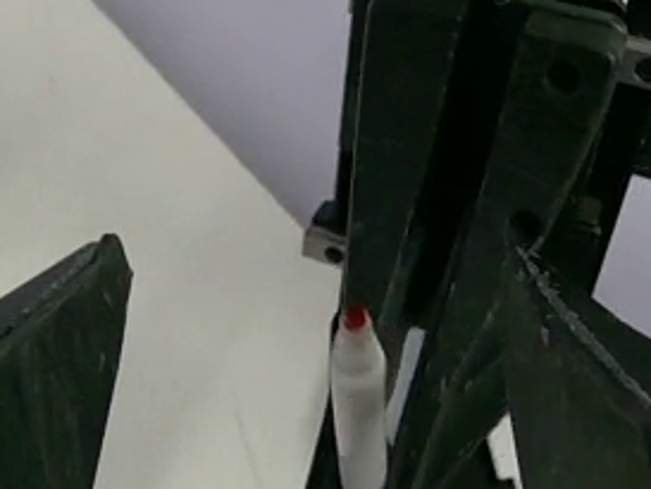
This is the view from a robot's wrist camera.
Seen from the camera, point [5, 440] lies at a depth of ten centimetres.
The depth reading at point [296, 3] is eighty-one centimetres.
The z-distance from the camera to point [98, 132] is seventy-one centimetres.
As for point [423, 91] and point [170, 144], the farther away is point [170, 144].
